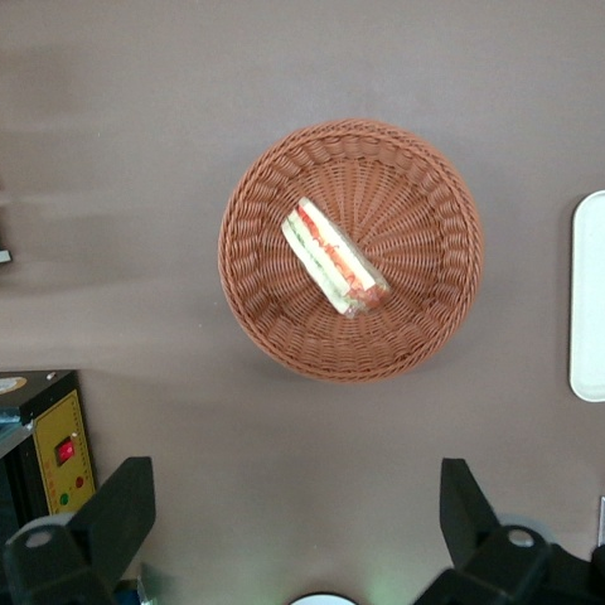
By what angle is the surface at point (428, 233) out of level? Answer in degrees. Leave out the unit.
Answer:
2
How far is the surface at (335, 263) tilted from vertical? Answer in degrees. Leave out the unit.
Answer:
54
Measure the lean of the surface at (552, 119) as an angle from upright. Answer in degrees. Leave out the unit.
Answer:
90
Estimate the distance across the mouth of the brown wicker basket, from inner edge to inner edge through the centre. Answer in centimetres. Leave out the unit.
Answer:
27.3
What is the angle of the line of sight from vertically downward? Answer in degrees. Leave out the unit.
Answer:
14
